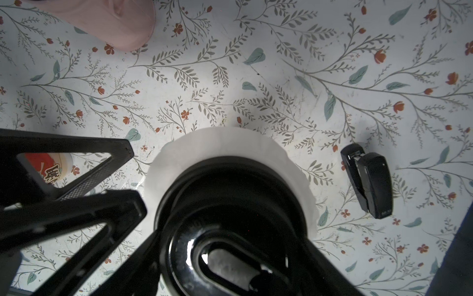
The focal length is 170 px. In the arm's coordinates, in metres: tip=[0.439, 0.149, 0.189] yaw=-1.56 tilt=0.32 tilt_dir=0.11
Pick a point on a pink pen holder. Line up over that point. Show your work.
Pink pen holder: at (122, 22)
Going straight down, the gripper lands at: (230, 239)
Offset right in the image: about -0.129 m
Offset up in the image: about 0.165 m
Image right, in the arm's axes = (cos(yaw), sin(yaw)) = (cos(-1.56), sin(-1.56)) = (0.011, -1.000)
Image up, in the arm's axes = (-sin(yaw), cos(yaw)) = (1.000, 0.011)
Move = offset right * image right + offset up * image up = -0.129 * (0.011, -1.000) + 0.165 * (1.000, 0.011) = (0.164, 0.131) m
Target = tip + move = (0.439, 0.149) + (0.164, 0.131) = (0.603, 0.280) m
Length of the move = sqrt(0.164^2 + 0.131^2) = 0.210 m
Lined up to begin with (within 0.02 m)? 0.210 >= 0.02, so no
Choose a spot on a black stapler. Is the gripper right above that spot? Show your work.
Black stapler: at (368, 179)
Going straight down, the gripper lands at: (230, 239)
Offset right in the image: about 0.183 m
Offset up in the image: about -0.010 m (as if seen from straight overhead; perspective puts the point's pixel above the landing spot)
Image right, in the arm's axes = (cos(yaw), sin(yaw)) = (cos(-1.56), sin(-1.56)) = (0.011, -1.000)
Image up, in the arm's axes = (-sin(yaw), cos(yaw)) = (1.000, 0.011)
Move = offset right * image right + offset up * image up = 0.183 * (0.011, -1.000) + (-0.010) * (1.000, 0.011) = (-0.008, -0.183) m
Target = tip + move = (0.439, 0.149) + (-0.008, -0.183) = (0.431, -0.034) m
Length of the move = sqrt((-0.008)^2 + (-0.183)^2) = 0.183 m
Lined up (within 0.02 m)? 0.183 >= 0.02, so no
